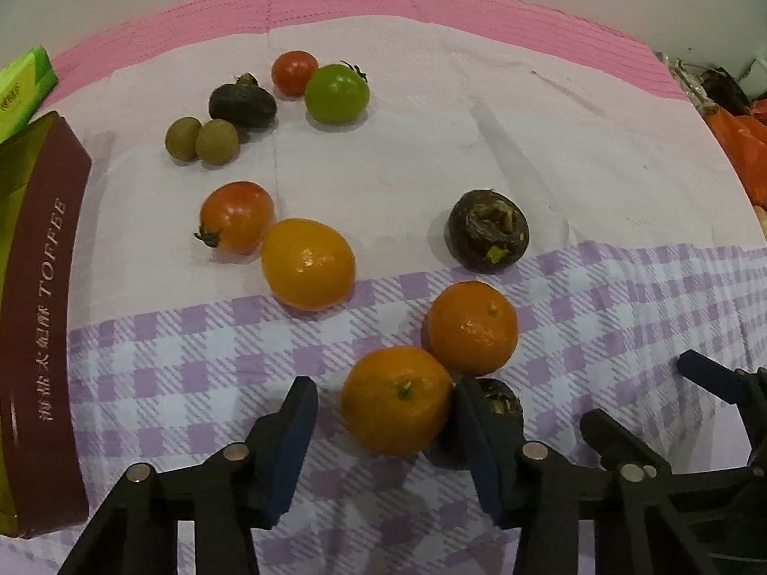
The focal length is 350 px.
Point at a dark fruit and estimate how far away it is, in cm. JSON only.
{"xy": [486, 233], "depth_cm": 14.9}
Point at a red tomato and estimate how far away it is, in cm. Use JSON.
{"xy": [237, 215], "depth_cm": 13.1}
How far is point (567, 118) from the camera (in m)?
0.221
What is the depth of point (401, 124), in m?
0.193
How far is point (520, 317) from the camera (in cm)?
15.8
